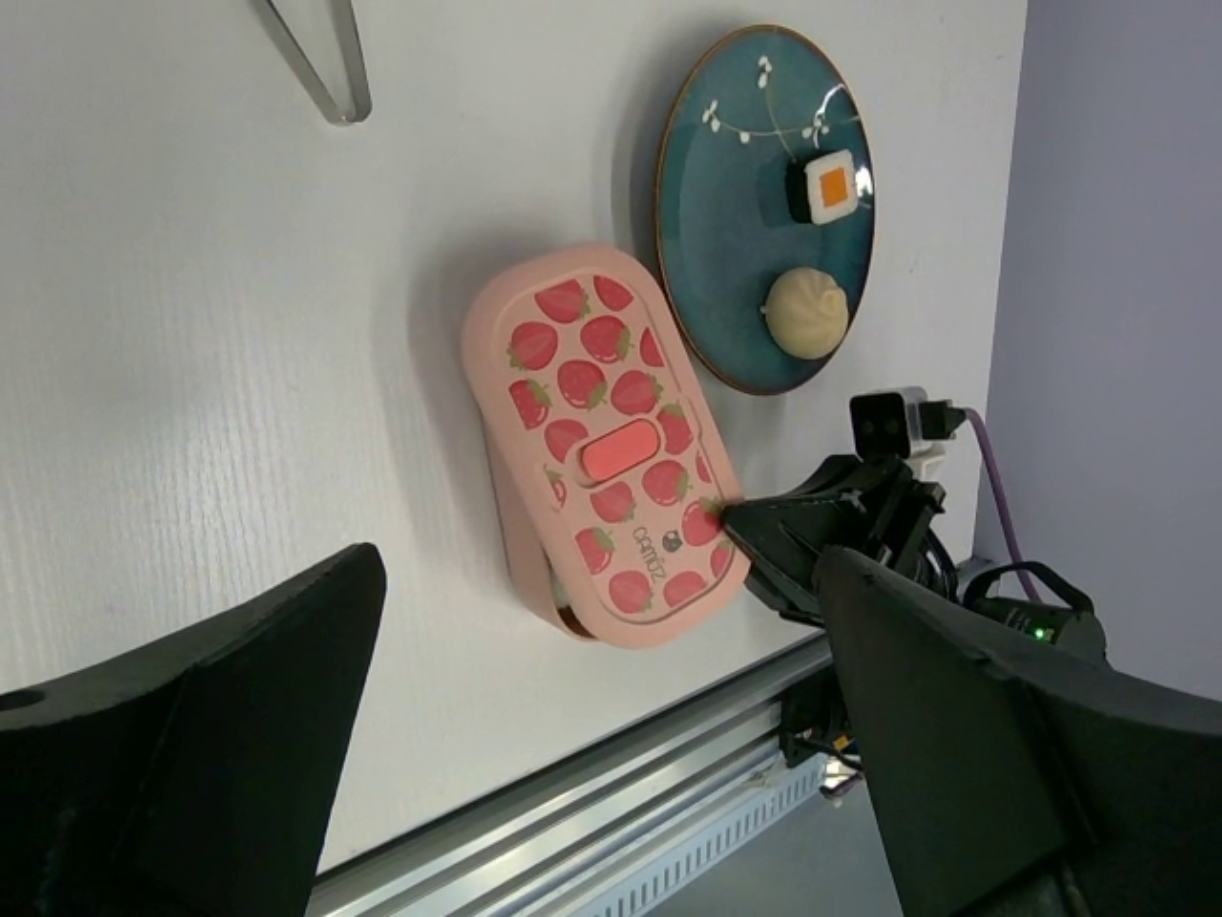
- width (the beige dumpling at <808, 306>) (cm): 5.4
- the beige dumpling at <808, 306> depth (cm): 46.7
